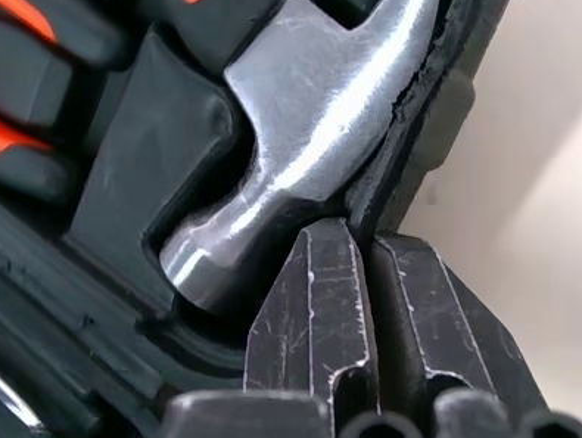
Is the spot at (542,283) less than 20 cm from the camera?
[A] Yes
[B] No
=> [A]
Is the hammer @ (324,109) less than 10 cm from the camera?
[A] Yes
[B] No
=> [A]
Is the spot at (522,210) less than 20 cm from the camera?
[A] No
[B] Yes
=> [B]
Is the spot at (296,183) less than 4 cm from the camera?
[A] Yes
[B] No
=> [B]
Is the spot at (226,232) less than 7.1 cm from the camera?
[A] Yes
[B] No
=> [B]
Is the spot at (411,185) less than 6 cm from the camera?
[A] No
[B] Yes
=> [A]
